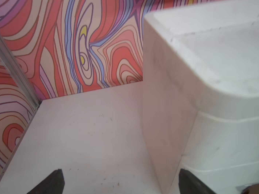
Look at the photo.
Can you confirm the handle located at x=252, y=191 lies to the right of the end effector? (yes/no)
yes
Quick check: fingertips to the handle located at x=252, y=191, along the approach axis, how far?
around 6.0 centimeters
